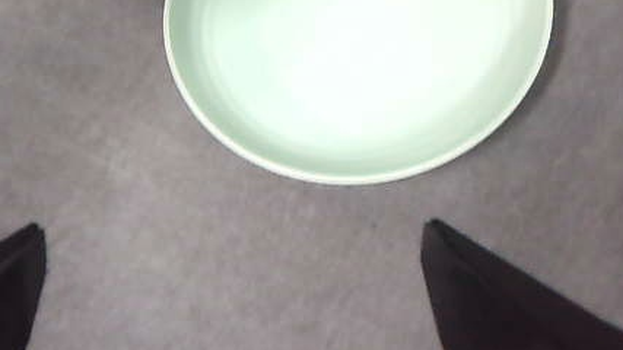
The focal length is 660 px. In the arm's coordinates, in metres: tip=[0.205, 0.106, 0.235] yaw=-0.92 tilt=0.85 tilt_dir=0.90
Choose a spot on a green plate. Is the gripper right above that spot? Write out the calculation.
Green plate: pixel (359, 8)
Spot straight below the gripper: (351, 340)
Offset right in the picture: about 0.018 m
Offset up in the picture: about 0.170 m
Picture right, in the arm's axes = (cos(yaw), sin(yaw)) = (cos(-0.92), sin(-0.92)) = (0.606, -0.796)
Picture up, in the arm's axes = (-sin(yaw), cos(yaw)) = (0.796, 0.606)
Move = offset right * picture right + offset up * picture up = 0.018 * (0.606, -0.796) + 0.170 * (0.796, 0.606) = (0.146, 0.089) m
New position = tip + move = (0.205, 0.106) + (0.146, 0.089) = (0.351, 0.195) m
Length of the move = sqrt(0.146^2 + 0.089^2) = 0.171 m
Lined up (within 0.02 m)? 0.171 >= 0.02, so no
